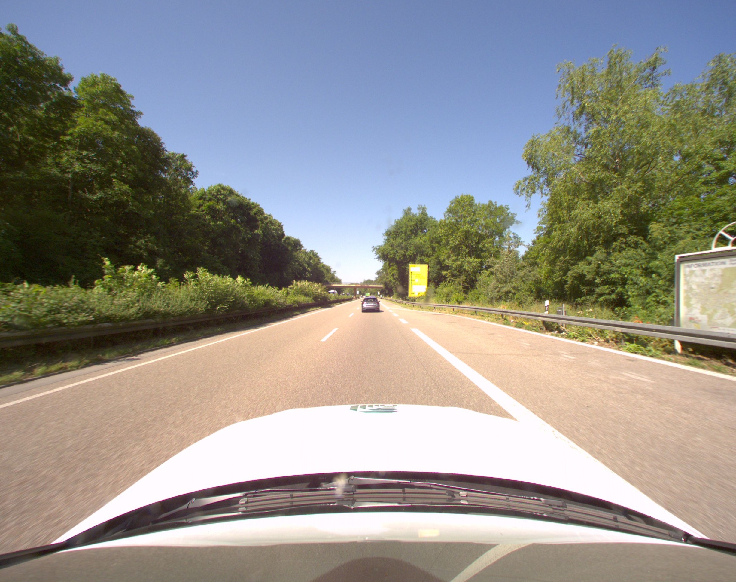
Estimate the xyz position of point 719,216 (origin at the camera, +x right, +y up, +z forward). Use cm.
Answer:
(1996, 418, 1650)

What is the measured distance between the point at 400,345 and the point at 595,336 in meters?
6.90

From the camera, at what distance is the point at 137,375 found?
18.6ft

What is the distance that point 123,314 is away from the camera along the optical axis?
7.99 m

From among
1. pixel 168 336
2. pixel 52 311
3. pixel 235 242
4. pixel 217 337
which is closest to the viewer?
pixel 52 311

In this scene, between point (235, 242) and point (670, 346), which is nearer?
point (670, 346)

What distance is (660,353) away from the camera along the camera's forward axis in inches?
290

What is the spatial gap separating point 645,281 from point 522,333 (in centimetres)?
444

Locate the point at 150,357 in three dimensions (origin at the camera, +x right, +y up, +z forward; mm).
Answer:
(-5575, -1674, 7468)

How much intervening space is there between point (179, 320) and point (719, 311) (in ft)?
49.4

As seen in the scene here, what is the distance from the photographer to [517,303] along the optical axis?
1822cm

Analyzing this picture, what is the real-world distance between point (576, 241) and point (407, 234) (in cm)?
3719

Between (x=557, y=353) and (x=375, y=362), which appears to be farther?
(x=557, y=353)

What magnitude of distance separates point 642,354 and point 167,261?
119 ft

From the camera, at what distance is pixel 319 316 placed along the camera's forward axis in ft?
71.1

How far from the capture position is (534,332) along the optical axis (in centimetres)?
1156

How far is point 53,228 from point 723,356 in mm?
33844

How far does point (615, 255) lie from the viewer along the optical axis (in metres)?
11.1

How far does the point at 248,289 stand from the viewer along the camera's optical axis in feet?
51.8

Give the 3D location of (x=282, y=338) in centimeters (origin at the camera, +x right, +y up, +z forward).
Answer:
(-310, -170, 1056)

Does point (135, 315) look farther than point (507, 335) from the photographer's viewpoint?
No

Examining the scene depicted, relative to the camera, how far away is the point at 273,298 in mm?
18575

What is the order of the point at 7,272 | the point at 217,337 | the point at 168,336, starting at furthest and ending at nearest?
1. the point at 7,272
2. the point at 217,337
3. the point at 168,336
